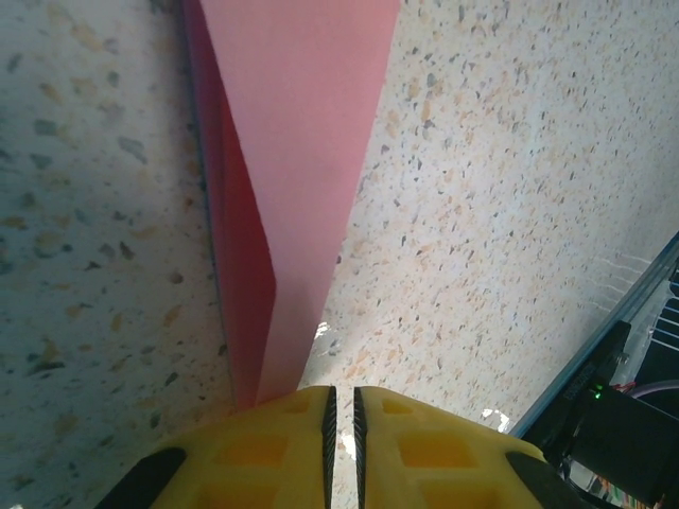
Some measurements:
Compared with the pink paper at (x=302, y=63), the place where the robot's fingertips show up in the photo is lower.
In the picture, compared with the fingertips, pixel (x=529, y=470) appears lower.
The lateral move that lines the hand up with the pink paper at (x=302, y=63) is 6 mm to the left.
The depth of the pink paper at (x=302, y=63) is 59 mm.
